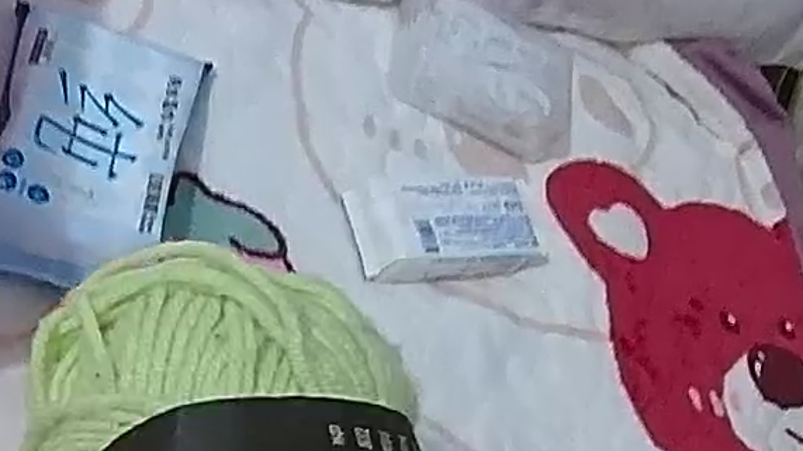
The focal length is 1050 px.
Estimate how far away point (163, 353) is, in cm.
16.7
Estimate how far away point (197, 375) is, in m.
0.165
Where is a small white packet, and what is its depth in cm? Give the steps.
Position in the image: (411, 229)
Edge pixels: (439, 181), (446, 278)
Size in the image = sqrt((446 - 439)^2 + (278 - 181)^2) = 97 px
True size: about 4.3 cm
Depth = focal length * true size / size in the image = 1050 * 4.3 / 97 = 46.5 cm
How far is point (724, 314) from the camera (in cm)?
50.5
